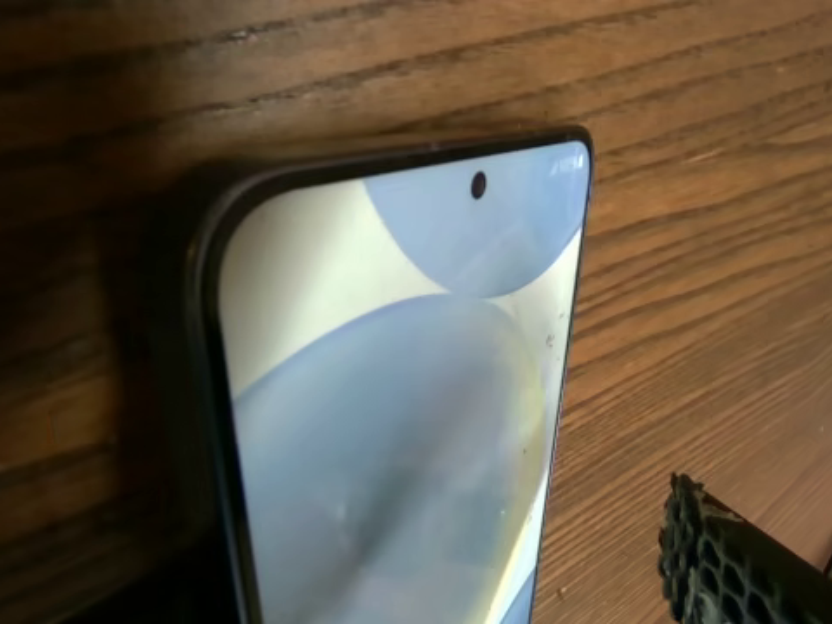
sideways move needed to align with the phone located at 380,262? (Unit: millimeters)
Left by 13 mm
